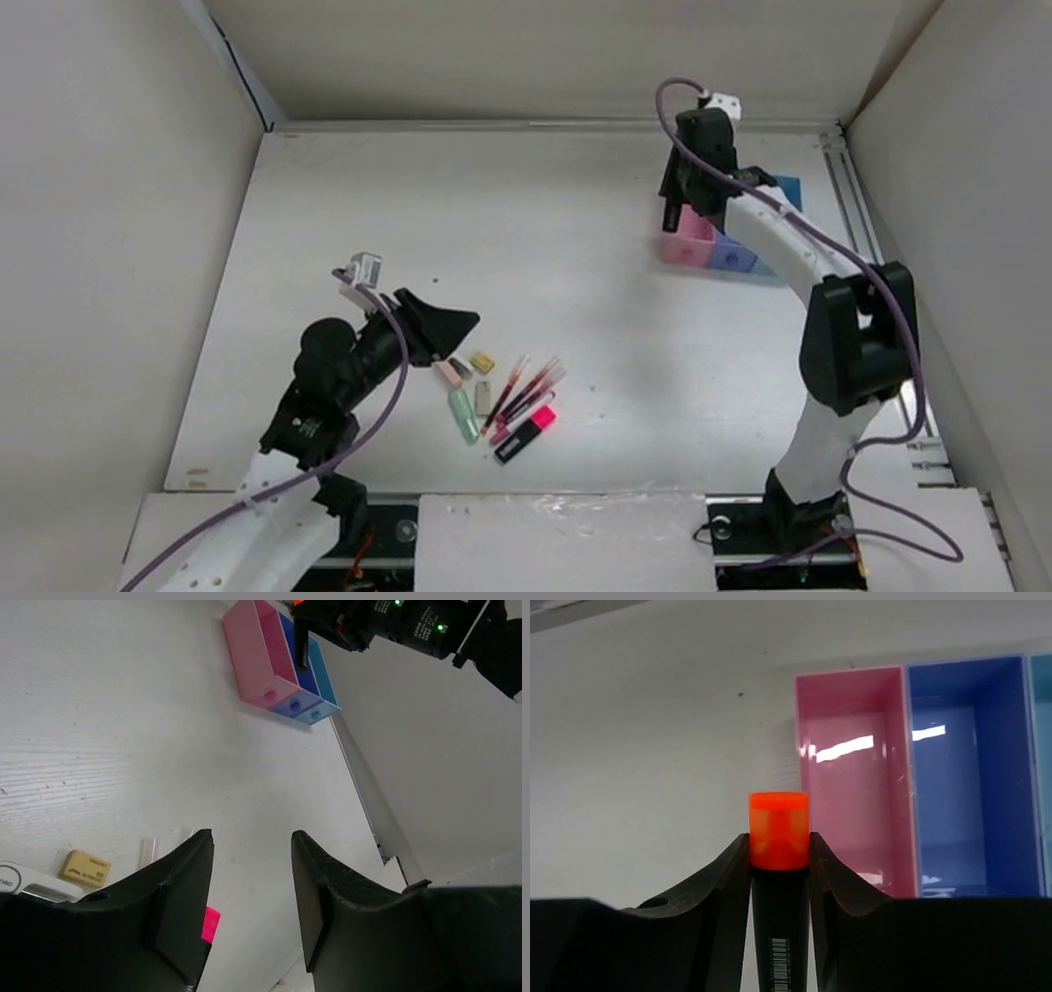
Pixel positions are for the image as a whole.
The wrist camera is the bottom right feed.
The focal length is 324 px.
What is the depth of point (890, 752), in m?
0.267
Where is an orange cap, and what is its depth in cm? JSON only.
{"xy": [778, 830], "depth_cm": 13.2}
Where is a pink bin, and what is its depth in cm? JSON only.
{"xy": [856, 788], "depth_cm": 27.7}
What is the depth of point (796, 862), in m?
0.134
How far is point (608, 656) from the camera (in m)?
0.315
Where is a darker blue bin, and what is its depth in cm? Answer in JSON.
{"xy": [962, 779], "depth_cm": 26.6}
